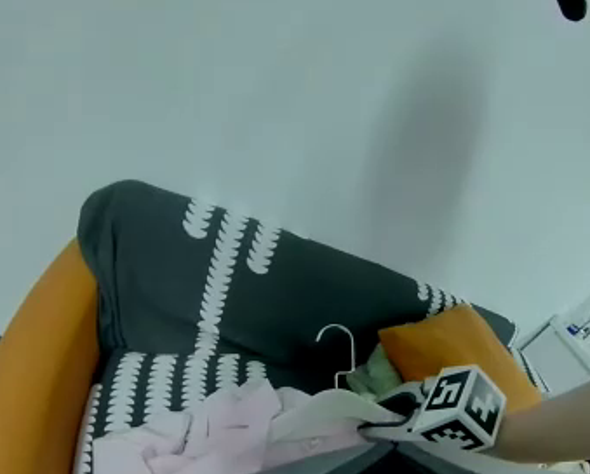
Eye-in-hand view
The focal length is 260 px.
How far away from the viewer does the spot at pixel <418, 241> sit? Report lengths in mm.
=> Around 632 millimeters.
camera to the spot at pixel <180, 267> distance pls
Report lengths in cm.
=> That's 50.8 centimeters.
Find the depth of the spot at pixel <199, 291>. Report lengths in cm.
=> The spot at pixel <199, 291> sits about 52.5 centimeters away.
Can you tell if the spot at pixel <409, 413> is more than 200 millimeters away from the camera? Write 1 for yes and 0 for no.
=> 1
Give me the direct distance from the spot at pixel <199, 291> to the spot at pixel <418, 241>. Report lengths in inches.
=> About 20.4 inches.
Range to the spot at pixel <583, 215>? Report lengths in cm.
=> Its depth is about 63.9 centimeters.
